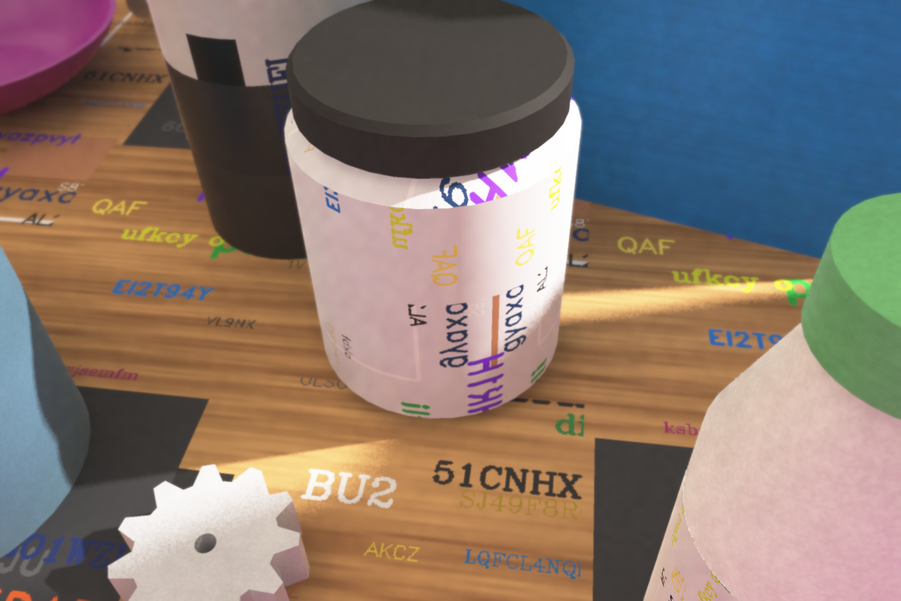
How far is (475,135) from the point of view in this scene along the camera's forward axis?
0.604 ft

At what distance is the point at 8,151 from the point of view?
37.3 centimetres

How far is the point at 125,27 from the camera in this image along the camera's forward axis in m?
0.462

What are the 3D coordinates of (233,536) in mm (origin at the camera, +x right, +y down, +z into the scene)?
(-57, 62, 209)

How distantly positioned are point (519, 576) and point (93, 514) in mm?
125

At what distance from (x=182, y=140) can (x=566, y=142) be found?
23.2 cm

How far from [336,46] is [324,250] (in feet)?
0.176

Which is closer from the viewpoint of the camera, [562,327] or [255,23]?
[255,23]

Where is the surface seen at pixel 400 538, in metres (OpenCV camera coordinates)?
(-0.014, 0.068, 0.227)

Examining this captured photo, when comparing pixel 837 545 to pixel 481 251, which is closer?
pixel 837 545

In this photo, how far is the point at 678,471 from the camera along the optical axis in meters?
0.242

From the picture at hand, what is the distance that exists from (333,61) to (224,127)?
0.278 ft

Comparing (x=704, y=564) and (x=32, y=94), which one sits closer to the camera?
(x=704, y=564)

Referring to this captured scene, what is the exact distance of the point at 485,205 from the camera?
0.195 m

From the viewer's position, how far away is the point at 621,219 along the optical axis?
1.076 ft

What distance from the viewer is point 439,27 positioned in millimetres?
217

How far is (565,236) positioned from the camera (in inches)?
9.12
